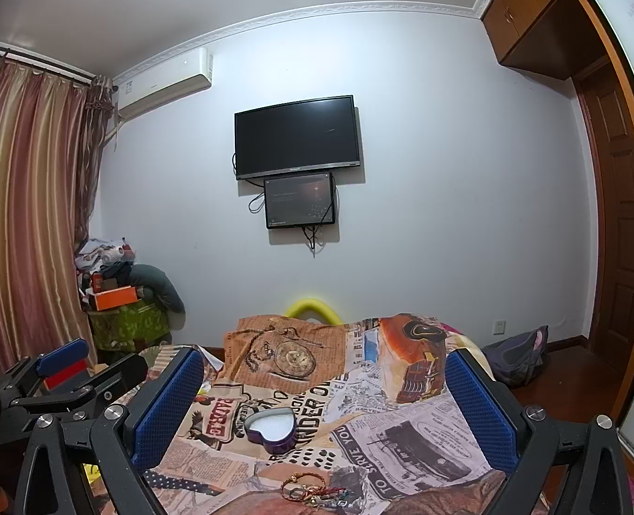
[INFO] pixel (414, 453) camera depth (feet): 1.2
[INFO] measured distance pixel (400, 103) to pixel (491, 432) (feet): 5.9
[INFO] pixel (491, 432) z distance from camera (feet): 0.2
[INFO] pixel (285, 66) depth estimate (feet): 5.2
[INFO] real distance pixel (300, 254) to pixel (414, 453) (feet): 4.6
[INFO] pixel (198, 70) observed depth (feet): 5.0
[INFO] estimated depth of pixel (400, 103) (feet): 4.9
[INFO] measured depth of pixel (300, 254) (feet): 5.6
